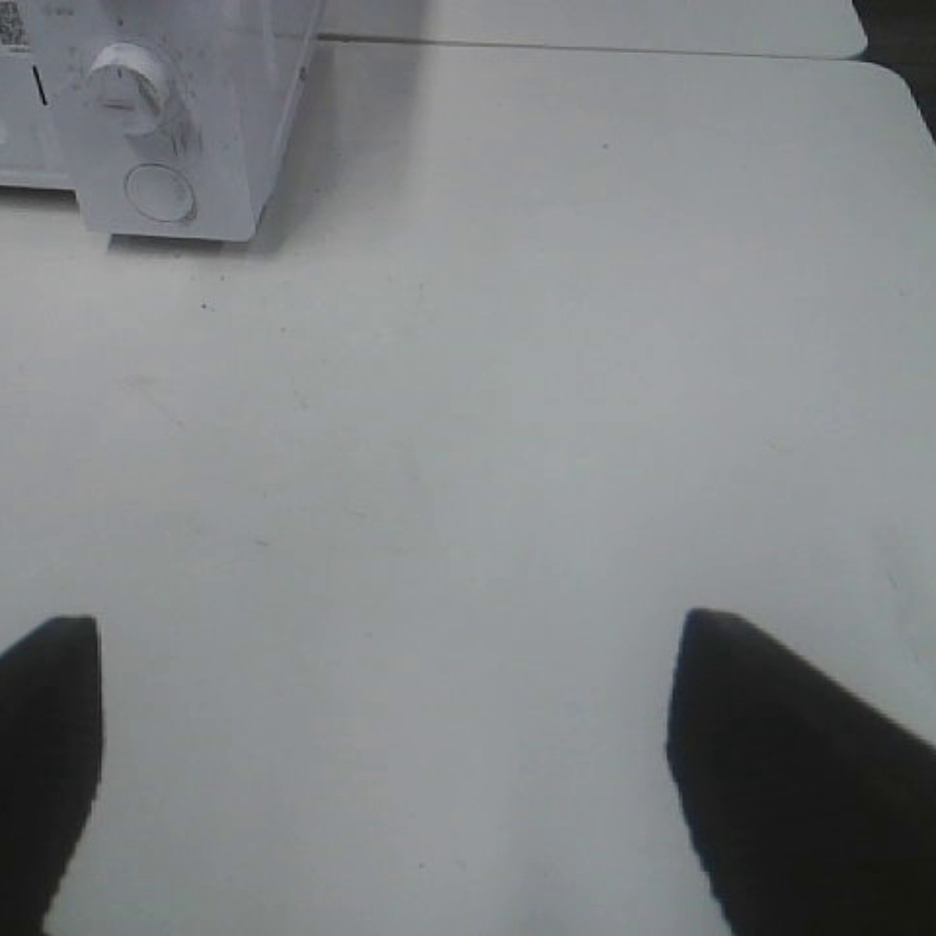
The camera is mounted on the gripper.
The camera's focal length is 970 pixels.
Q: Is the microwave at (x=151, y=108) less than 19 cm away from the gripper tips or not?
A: no
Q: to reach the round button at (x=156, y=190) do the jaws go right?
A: no
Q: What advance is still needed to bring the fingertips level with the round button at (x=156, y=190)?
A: 41.7 cm
